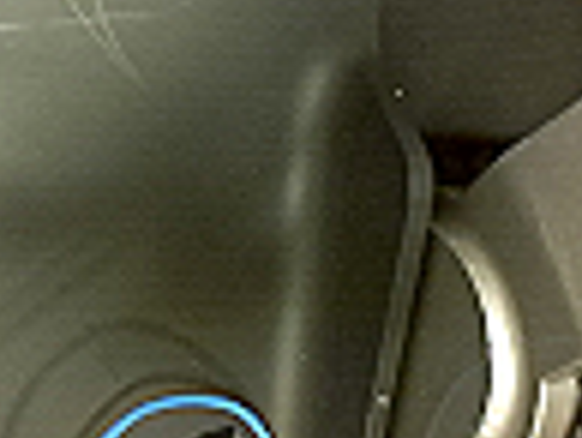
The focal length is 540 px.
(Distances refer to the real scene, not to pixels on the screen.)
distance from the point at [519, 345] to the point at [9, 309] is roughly 185 millimetres
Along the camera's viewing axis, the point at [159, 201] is 214 millimetres out.
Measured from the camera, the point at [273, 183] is 232 millimetres away.
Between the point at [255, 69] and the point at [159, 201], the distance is 65 millimetres.
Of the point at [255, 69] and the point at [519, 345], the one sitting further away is the point at [255, 69].
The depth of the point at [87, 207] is 204 millimetres.
